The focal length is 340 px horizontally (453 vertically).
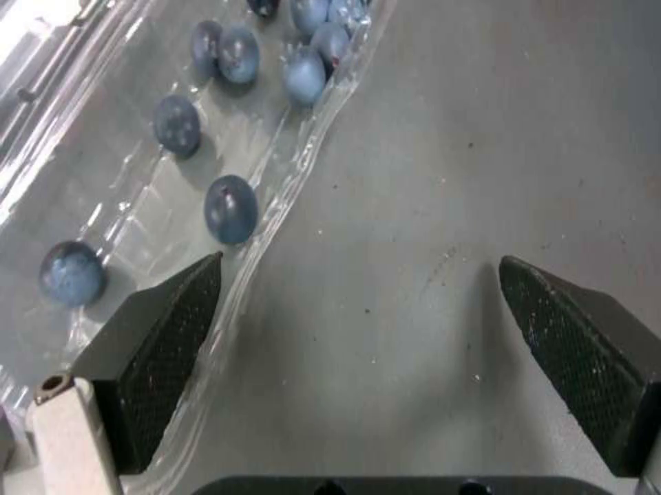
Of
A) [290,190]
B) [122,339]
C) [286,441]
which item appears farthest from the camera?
[290,190]

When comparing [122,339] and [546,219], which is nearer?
[122,339]

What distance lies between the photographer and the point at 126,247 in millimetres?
145

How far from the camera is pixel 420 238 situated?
134 mm

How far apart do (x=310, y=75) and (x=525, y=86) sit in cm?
9.9

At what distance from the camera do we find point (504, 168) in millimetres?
141

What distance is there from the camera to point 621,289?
0.397 feet

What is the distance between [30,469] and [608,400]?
11.9 centimetres

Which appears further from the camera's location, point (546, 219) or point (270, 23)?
point (270, 23)

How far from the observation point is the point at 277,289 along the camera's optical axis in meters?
0.133

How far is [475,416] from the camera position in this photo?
11.2 centimetres

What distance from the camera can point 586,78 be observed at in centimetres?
15.2

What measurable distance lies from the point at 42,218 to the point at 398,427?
171 mm

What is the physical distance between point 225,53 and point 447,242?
118 millimetres

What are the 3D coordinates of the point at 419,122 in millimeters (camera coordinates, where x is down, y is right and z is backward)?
(-43, 40, -152)

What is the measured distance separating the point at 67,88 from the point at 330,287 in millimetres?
166

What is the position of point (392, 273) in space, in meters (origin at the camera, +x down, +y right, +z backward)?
(0.008, 0.024, -0.131)

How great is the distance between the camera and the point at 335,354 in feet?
0.403

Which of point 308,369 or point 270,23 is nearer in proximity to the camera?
point 308,369

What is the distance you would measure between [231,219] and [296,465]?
0.071 meters

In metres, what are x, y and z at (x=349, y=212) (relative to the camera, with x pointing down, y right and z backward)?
(-0.011, 0.007, -0.141)

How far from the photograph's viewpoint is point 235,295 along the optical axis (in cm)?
13.3

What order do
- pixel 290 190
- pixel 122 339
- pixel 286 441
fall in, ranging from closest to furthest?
pixel 122 339 → pixel 286 441 → pixel 290 190
